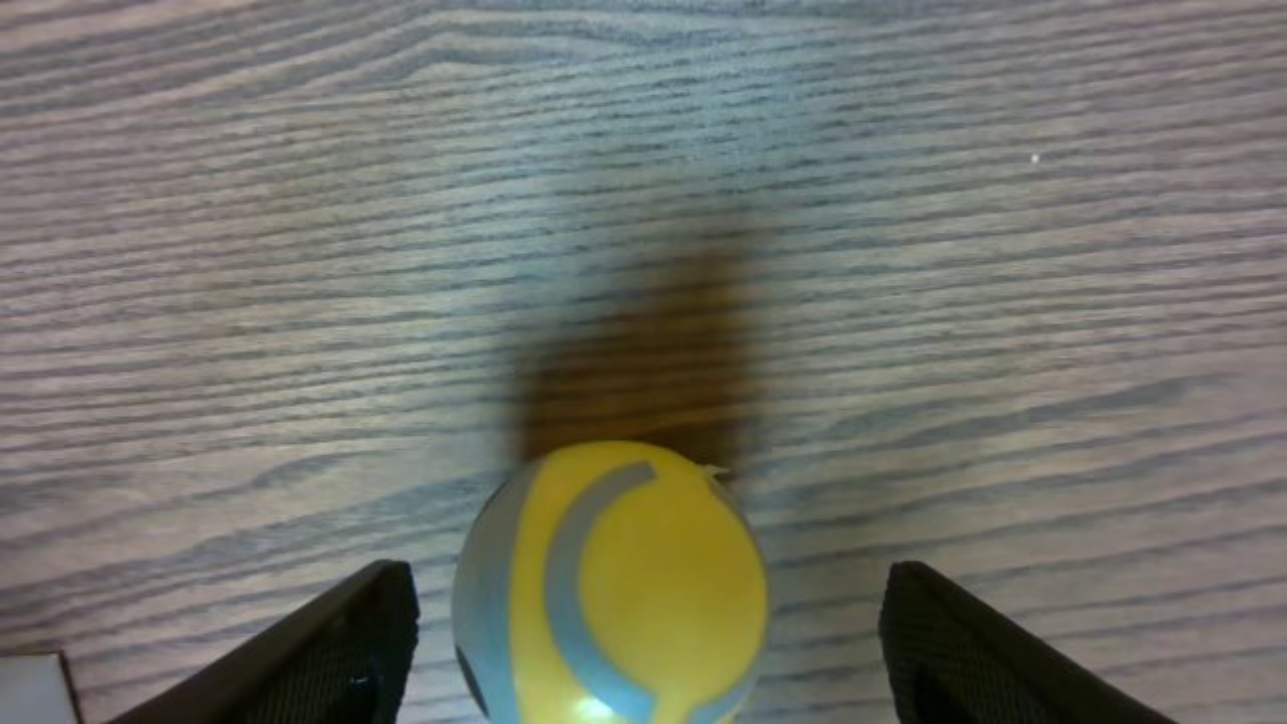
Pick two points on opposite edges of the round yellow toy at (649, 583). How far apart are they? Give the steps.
Real size: about 5.2 cm
Edge pixels: (455, 583), (767, 583)
Size in the image = 767 - 455 = 312 px
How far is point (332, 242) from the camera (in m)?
0.142
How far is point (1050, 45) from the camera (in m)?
0.129
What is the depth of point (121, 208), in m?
0.143
